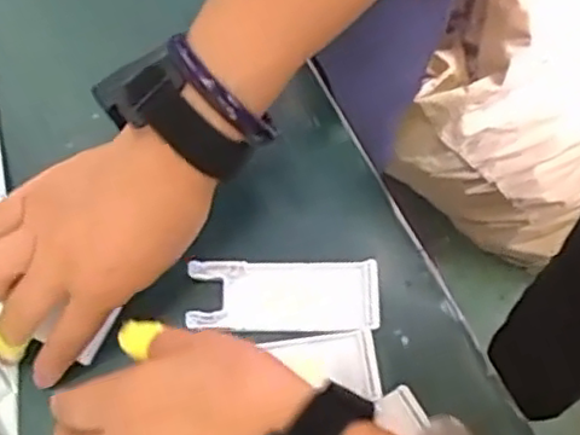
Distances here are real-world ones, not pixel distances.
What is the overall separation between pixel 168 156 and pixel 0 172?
142mm

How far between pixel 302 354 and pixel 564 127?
0.61 meters

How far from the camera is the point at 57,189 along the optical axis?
0.36 metres

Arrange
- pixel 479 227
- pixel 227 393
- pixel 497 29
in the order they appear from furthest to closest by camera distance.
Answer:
pixel 479 227 → pixel 497 29 → pixel 227 393

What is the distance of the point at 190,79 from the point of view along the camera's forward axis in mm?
352

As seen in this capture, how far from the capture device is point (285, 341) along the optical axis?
412 millimetres

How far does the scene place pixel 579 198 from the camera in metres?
1.05

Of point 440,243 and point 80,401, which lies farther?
point 440,243

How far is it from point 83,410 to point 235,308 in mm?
105

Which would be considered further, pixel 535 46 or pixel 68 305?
pixel 535 46

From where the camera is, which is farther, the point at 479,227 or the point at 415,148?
the point at 479,227

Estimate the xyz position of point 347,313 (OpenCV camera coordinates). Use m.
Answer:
(0.032, 0.053, 0.413)

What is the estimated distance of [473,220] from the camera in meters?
1.07

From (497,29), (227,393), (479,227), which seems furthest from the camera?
(479,227)

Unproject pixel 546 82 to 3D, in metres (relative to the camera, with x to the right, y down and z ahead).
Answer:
(0.288, -0.151, 0.847)

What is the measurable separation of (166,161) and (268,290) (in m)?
0.11

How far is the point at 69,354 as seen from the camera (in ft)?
1.25

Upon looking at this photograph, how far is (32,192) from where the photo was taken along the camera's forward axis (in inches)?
14.40

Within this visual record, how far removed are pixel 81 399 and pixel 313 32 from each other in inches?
8.08

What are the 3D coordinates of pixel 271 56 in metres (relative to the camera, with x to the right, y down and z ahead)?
(-0.009, -0.075, 0.346)

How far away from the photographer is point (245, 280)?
1.386 feet

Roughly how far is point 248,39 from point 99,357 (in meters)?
0.20

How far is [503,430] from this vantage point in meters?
0.46
